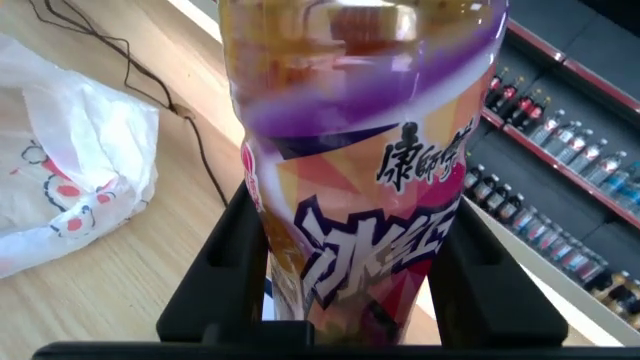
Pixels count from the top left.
- So how far away from us is the surface at (439, 97) in this picture?
- 6.3 cm
- Determine whether the surface at (135, 300) is positioned at a distance of less than 40 cm from the camera. (Y/N)
- Y
- Distance of the surface at (377, 110) from camera < 4 cm? (Y/N)
- N
